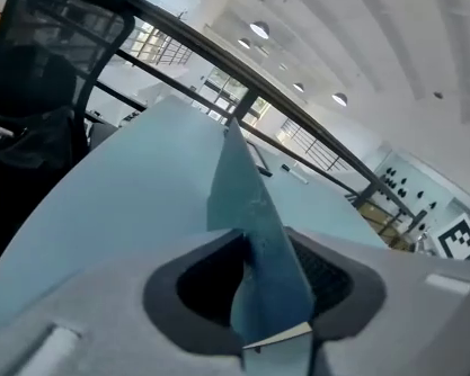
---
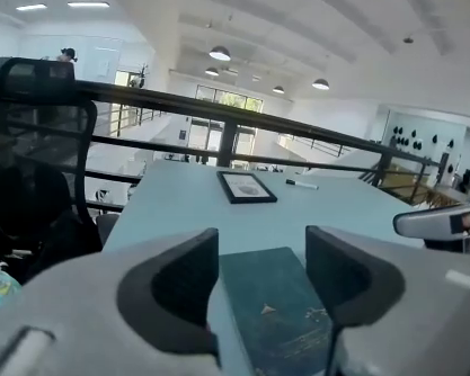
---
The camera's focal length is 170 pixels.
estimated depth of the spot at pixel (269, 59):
4.62 m
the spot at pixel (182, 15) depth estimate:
2.99 m
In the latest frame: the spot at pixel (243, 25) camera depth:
3.14 m
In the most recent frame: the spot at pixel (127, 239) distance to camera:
0.30 m
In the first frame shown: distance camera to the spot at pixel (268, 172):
0.53 m
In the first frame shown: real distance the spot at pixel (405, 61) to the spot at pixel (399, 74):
0.53 m
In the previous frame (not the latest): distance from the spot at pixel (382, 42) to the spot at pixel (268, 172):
4.31 m
